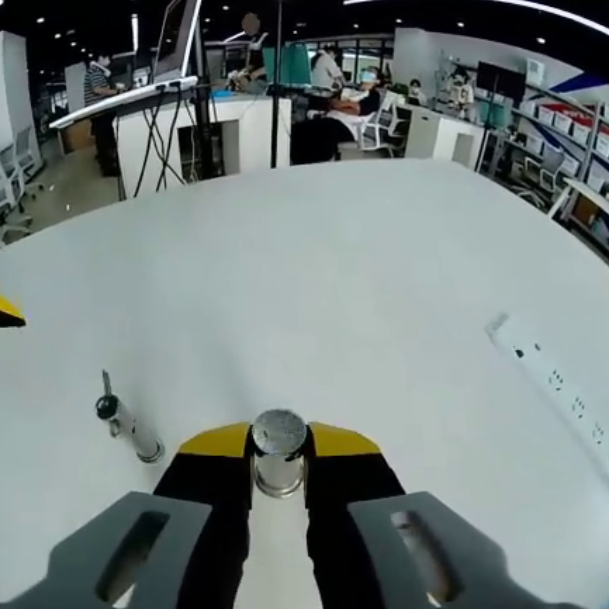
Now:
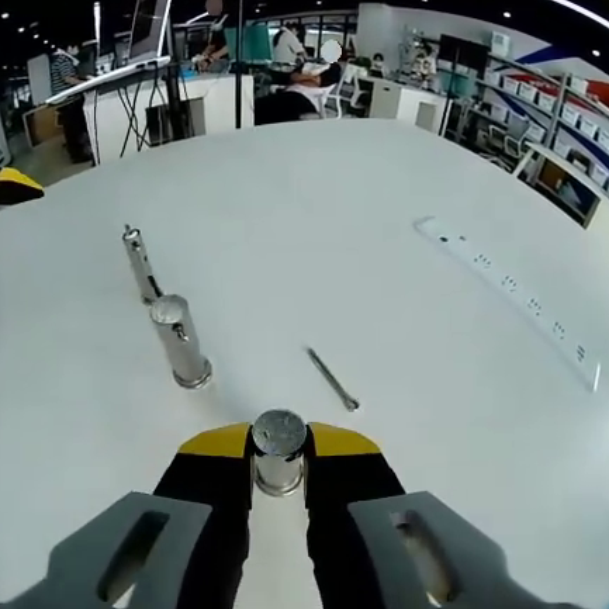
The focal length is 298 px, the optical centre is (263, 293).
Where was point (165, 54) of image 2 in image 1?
[191, 74]
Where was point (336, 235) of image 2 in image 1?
[393, 353]
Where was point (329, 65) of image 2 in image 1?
[368, 92]
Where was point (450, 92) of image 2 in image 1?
[488, 122]
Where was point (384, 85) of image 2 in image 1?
[422, 114]
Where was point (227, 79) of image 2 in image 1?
[264, 102]
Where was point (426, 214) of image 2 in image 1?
[494, 307]
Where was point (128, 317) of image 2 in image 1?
[116, 462]
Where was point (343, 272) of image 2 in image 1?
[398, 418]
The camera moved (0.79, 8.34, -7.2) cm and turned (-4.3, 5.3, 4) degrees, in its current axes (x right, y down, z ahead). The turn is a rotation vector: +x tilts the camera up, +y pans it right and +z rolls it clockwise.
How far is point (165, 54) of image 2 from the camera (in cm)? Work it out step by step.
In image 1: (191, 74)
Lens distortion: too large to triangulate
Depth by eye ~ 43.5 cm
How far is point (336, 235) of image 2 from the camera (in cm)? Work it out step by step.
In image 1: (393, 353)
Lens distortion: too large to triangulate
Depth by eye ~ 29.7 cm
